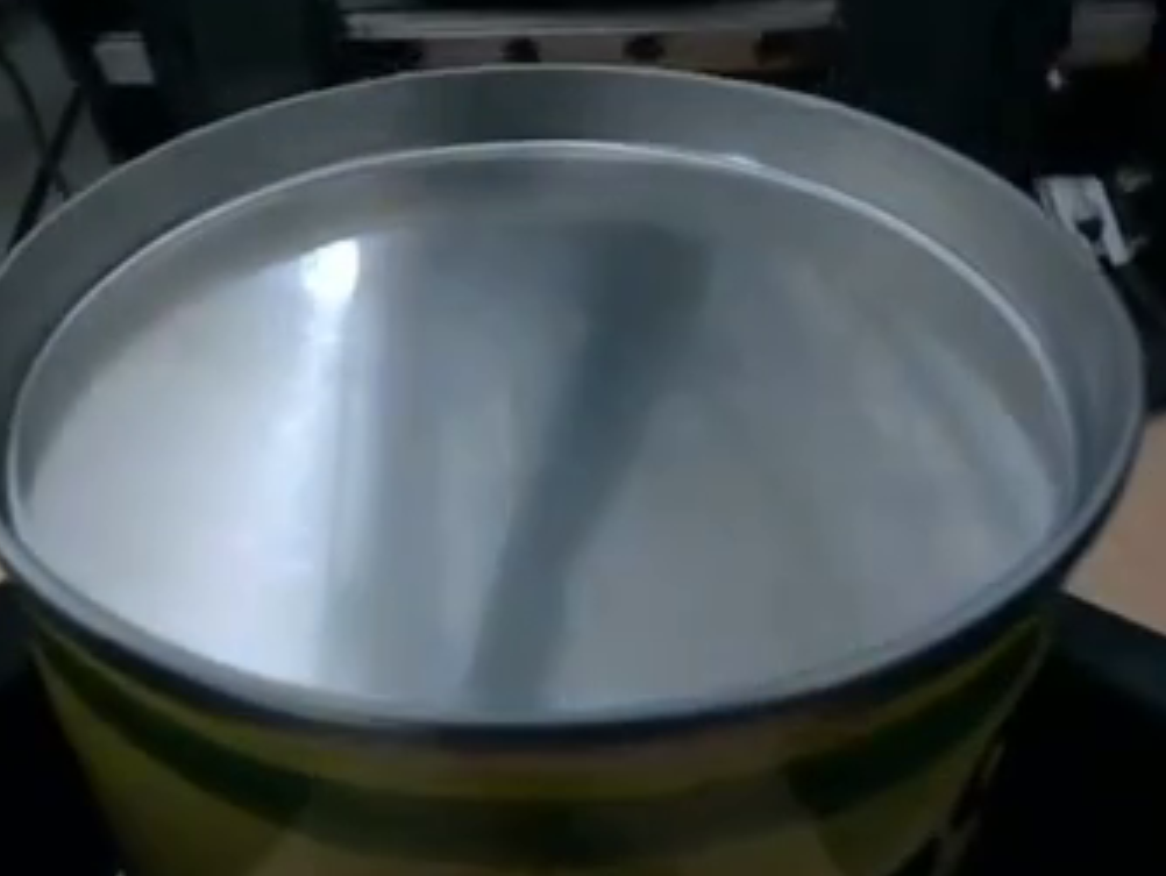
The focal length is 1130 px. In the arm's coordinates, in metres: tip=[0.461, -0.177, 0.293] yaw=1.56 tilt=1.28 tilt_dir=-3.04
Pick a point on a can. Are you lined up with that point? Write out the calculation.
Can: at (535, 410)
Where the gripper would land if lowered vertically: (538, 580)
Offset right in the image ≈ 0.008 m
Offset up in the image ≈ -0.013 m (measured parallel to the ground, though from here the point appears above the landing spot)
Image right, in the arm's axes = (cos(yaw), sin(yaw)) = (cos(1.56), sin(1.56)) = (0.011, 1.000)
Image up, in the arm's axes = (-sin(yaw), cos(yaw)) = (-1.000, 0.011)
Move = offset right × image right + offset up × image up = 0.008 × (0.011, 1.000) + (-0.013) × (-1.000, 0.011) = (0.013, 0.008) m
Target = tip + move = (0.461, -0.177) + (0.013, 0.008) = (0.474, -0.169) m
Distance to move = √(0.013² + 0.008²) = 0.015 m
Lined up (within 0.02 m)? 0.015 < 0.02, so yes
